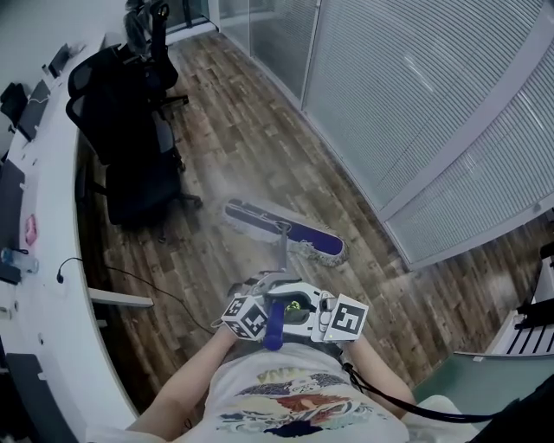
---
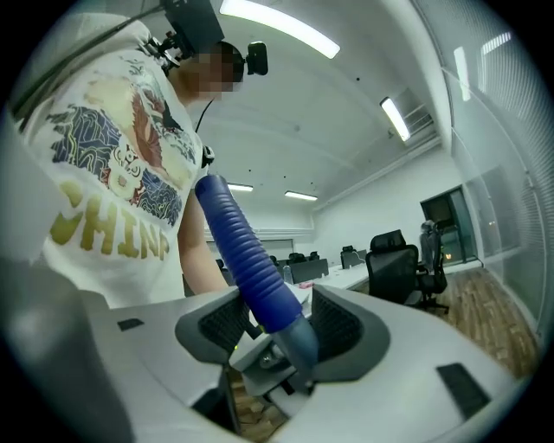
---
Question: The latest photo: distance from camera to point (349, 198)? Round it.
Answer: 441 cm

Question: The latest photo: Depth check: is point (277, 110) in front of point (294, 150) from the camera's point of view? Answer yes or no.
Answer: yes

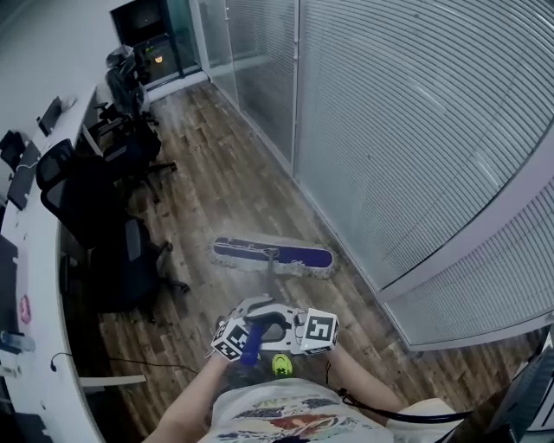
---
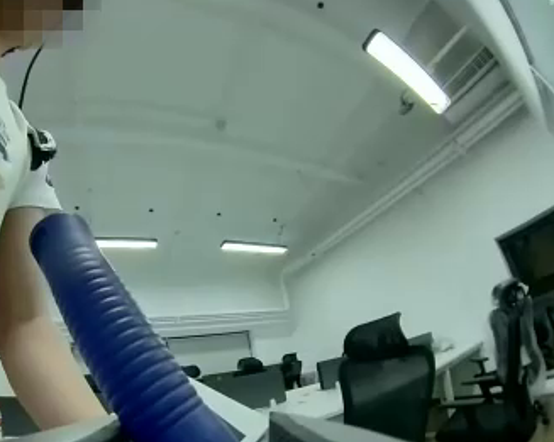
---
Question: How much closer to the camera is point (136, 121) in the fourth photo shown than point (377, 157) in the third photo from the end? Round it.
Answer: 71 cm

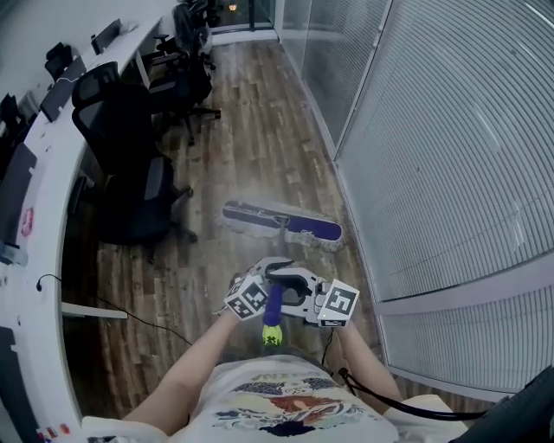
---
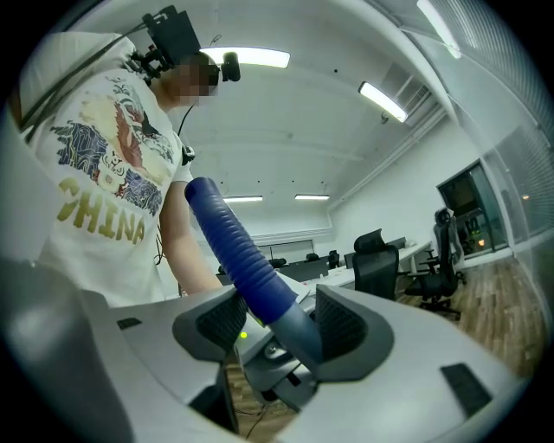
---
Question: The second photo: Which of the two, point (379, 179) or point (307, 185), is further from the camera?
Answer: point (307, 185)

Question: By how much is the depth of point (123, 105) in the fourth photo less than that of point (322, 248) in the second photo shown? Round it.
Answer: 297 cm

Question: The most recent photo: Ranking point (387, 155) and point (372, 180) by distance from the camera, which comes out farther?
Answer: point (372, 180)

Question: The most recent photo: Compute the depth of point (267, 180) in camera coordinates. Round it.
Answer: 418 cm

